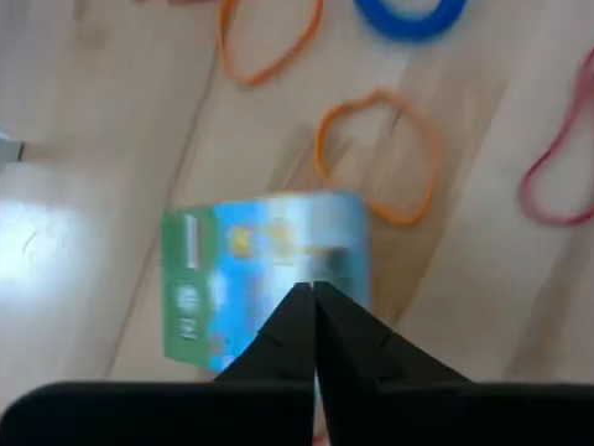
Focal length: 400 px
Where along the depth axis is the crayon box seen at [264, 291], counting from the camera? 14.6 cm
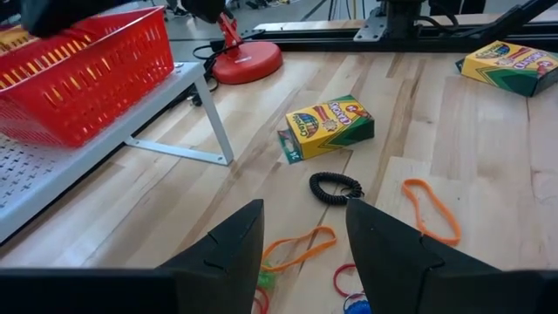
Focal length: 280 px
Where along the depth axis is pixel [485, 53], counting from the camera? 40.2 cm
